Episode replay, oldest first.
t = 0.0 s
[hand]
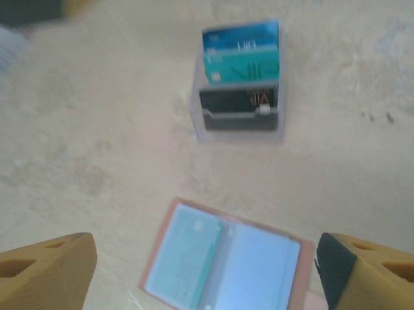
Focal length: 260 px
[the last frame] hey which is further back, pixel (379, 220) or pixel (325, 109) Pixel (325, 109)
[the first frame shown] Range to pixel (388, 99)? 277 mm
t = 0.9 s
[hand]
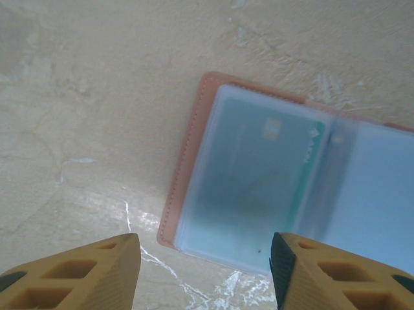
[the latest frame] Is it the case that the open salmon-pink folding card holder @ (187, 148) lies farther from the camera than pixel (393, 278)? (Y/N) Y
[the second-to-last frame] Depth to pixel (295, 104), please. 310 mm
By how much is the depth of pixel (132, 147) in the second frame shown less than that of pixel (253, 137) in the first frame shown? 155 mm
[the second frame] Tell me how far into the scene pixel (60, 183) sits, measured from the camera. 160 mm
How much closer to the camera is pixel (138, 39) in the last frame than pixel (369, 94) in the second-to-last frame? 138 mm
